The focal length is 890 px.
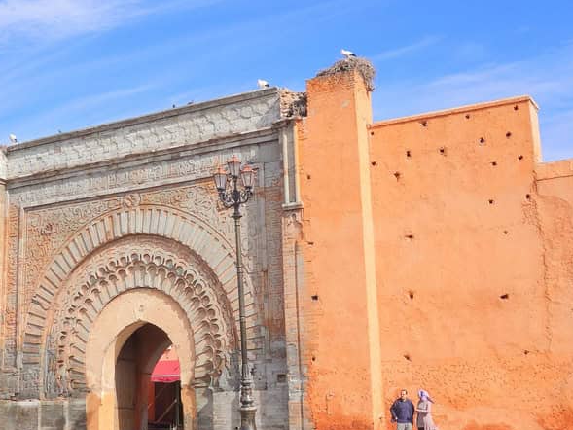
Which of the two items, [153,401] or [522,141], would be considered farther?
[153,401]

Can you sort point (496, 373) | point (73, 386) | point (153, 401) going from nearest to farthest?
point (496, 373) < point (73, 386) < point (153, 401)

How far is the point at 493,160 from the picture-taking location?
15289 mm

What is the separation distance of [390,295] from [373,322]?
609 mm

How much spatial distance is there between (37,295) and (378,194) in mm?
7706

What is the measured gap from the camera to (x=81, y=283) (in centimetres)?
1835

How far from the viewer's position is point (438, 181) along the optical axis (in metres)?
15.7

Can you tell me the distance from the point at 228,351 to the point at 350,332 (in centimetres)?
245

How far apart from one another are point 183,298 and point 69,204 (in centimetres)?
367

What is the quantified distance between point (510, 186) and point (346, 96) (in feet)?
10.8

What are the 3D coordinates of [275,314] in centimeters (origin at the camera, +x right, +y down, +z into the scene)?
(-20, 180, 1614)

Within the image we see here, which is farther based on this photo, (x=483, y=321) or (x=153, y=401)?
(x=153, y=401)

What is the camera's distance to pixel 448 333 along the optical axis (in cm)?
1518

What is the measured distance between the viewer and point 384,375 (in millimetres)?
15612

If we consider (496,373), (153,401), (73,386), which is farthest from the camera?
(153,401)

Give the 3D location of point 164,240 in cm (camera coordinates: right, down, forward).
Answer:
(-241, 51, 1759)

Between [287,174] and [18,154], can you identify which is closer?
[287,174]

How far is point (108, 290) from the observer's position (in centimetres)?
1805

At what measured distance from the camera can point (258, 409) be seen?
15926mm

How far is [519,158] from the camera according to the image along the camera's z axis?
49.6 ft

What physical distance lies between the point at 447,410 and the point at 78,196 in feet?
29.0

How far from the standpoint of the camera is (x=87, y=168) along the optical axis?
738 inches

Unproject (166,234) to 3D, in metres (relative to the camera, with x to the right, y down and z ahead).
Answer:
(-2.35, 0.39, 17.45)
